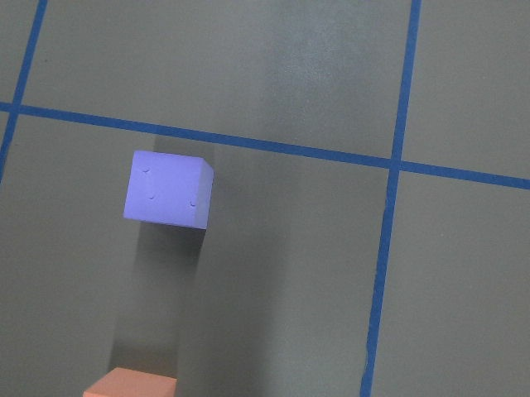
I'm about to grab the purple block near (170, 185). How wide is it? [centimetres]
7.5
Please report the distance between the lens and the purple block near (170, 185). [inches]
13.0
